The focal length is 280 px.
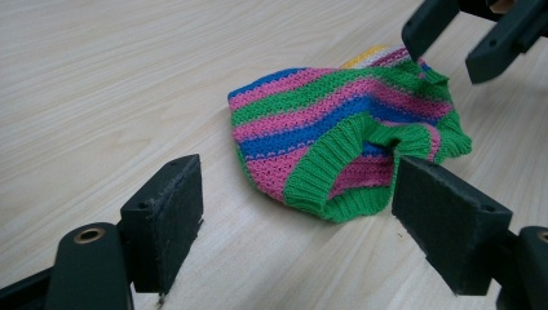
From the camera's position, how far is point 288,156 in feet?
0.534

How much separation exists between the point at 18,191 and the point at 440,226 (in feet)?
0.711

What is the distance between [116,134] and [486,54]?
0.738 ft

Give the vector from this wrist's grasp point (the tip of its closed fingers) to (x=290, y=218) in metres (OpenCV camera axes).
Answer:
(0.000, 0.031, 0.053)

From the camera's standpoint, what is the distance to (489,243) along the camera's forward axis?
0.065 meters

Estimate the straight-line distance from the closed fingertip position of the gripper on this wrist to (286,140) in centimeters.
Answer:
5.8

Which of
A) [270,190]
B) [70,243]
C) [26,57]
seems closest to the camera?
[70,243]

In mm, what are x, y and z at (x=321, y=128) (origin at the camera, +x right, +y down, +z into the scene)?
(29, -16, 168)

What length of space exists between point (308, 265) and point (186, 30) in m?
0.279

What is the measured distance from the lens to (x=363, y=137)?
0.168m

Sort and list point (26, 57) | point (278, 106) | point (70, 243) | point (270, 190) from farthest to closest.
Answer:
point (26, 57) > point (278, 106) > point (270, 190) > point (70, 243)

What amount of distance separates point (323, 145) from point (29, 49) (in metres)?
0.295

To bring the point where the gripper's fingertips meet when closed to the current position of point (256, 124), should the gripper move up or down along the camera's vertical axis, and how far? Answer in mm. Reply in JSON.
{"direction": "up", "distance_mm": 25}

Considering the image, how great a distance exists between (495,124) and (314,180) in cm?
19.0

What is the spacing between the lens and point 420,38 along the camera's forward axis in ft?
0.543

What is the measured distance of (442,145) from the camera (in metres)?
0.165

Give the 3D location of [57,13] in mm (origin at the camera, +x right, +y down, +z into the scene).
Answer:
(-244, -160, 315)

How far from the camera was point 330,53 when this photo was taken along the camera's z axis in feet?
0.971

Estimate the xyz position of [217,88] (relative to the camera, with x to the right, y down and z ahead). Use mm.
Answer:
(-48, -57, 243)

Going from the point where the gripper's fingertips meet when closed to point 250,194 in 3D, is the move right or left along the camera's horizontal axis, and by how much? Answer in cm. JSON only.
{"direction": "left", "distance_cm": 2.5}

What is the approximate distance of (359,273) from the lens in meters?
0.147

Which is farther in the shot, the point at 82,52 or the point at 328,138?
the point at 82,52

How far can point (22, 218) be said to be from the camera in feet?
0.509

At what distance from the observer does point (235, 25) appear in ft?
1.066

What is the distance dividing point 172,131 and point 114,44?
0.482ft

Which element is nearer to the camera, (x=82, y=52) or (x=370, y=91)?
(x=370, y=91)

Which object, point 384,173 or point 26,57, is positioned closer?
point 384,173
